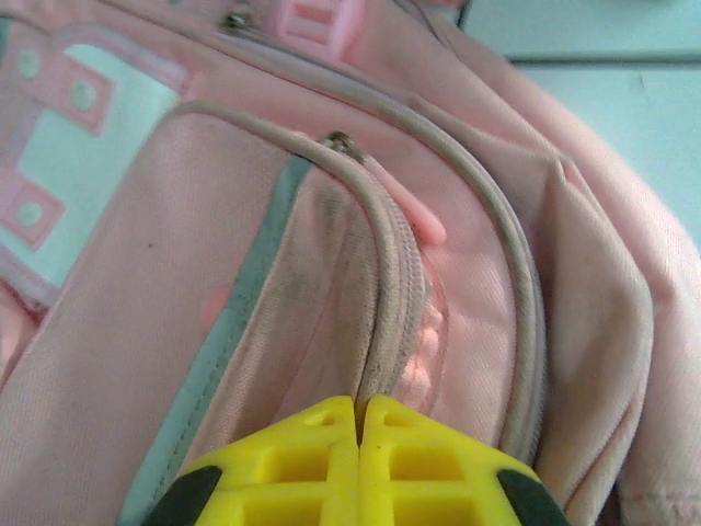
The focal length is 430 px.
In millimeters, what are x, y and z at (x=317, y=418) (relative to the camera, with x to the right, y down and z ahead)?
(-6, 29, 82)

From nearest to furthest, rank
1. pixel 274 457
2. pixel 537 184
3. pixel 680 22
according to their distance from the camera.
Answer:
1. pixel 274 457
2. pixel 537 184
3. pixel 680 22

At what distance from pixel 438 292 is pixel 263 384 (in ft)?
0.17

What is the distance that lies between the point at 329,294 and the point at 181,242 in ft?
0.21

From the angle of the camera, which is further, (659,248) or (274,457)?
(659,248)

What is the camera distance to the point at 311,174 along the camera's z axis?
116 mm

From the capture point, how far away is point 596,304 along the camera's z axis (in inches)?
4.00

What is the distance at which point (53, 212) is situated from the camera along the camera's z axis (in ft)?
0.61

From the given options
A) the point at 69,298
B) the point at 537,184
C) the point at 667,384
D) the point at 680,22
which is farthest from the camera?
the point at 69,298

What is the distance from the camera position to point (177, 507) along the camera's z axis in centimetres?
5.5

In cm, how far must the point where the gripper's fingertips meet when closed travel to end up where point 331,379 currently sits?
1.4

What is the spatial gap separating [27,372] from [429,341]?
15.5cm

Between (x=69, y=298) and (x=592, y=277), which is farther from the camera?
(x=69, y=298)

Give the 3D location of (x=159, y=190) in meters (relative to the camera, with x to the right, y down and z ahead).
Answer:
(-0.067, -0.027, 0.154)

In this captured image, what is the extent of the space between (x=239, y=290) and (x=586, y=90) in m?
0.14

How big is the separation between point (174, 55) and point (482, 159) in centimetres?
13.8

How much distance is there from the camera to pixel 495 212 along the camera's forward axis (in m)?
0.12

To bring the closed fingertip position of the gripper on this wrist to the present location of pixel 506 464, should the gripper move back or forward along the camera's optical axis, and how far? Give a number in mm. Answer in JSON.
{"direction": "back", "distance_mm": 28}

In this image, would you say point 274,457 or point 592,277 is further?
point 592,277

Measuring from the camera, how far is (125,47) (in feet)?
0.60

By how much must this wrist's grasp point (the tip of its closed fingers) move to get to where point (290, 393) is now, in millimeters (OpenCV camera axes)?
(-16, -1, 19)

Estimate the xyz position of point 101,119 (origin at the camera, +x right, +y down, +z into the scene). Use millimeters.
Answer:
(-107, -63, 186)

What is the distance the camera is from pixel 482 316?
11.0 cm

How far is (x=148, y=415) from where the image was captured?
5.55 inches

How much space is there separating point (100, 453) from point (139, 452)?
0.02m

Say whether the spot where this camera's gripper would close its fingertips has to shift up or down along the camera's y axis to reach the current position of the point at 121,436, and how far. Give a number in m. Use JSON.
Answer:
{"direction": "down", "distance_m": 0.023}

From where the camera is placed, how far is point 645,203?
0.11 metres
